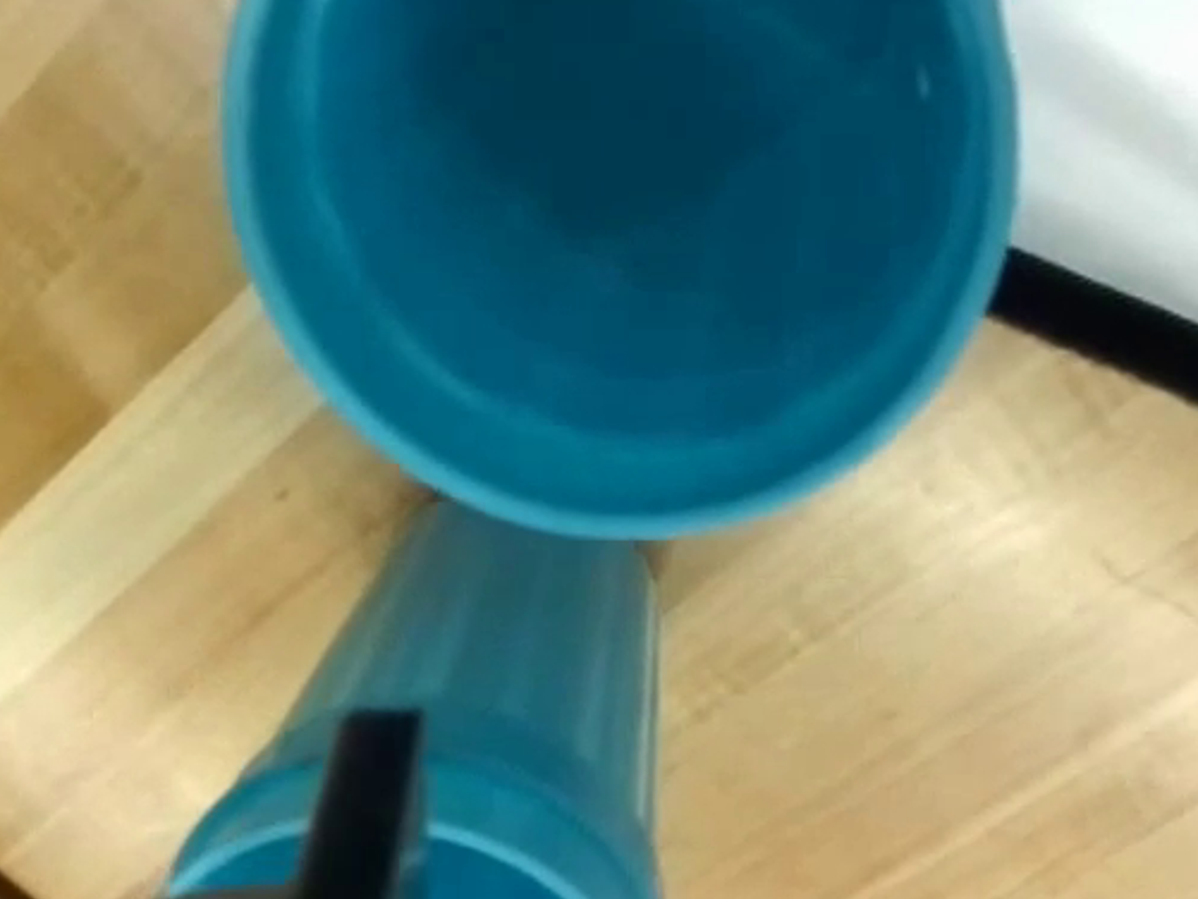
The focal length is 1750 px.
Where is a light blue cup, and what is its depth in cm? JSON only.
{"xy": [575, 343], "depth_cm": 20.7}
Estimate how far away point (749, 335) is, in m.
0.202
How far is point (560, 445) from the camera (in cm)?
18.8
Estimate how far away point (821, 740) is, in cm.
36.4
